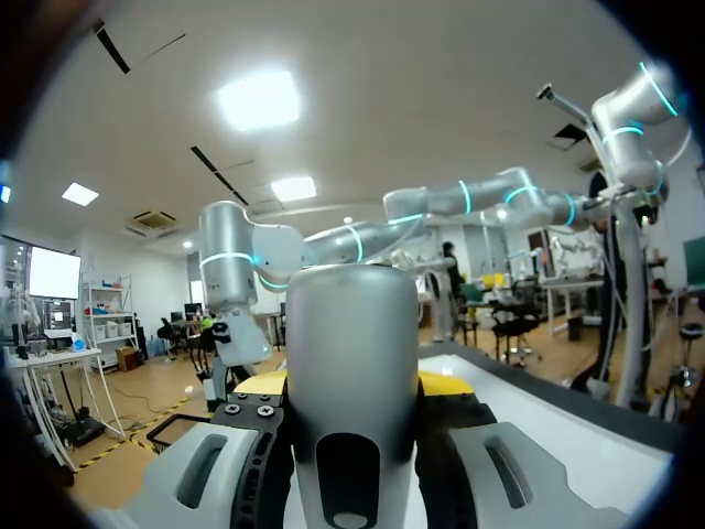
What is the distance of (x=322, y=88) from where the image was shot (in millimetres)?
1469

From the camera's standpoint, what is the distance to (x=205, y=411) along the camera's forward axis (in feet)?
5.223

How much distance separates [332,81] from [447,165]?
220.8 centimetres

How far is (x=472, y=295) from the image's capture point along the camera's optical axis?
93.90 inches

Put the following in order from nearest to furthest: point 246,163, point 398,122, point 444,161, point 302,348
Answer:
1. point 302,348
2. point 398,122
3. point 246,163
4. point 444,161

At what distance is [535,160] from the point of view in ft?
8.486

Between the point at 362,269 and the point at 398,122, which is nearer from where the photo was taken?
the point at 362,269

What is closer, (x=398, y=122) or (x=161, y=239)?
(x=398, y=122)

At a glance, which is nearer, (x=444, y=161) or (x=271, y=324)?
(x=444, y=161)

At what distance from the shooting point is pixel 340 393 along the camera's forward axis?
6.9 cm

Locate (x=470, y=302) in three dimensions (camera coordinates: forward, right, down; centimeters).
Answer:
(232.7, 123.4, 32.8)

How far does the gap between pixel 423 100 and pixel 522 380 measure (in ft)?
7.531

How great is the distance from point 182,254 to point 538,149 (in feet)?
24.784

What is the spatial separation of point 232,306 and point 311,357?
306mm

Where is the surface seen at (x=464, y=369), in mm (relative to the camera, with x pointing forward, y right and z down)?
(530, 279, 255)

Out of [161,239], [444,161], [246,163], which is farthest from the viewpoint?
[161,239]

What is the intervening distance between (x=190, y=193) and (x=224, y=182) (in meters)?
0.597

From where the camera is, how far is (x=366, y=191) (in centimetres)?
368.1

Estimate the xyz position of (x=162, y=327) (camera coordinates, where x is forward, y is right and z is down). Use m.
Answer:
(3.322, -3.865, 1.097)

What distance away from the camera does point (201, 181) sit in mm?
2351

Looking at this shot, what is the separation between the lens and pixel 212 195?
279.7cm

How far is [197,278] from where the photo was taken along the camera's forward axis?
182.76 inches

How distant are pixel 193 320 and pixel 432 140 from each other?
578.7 cm
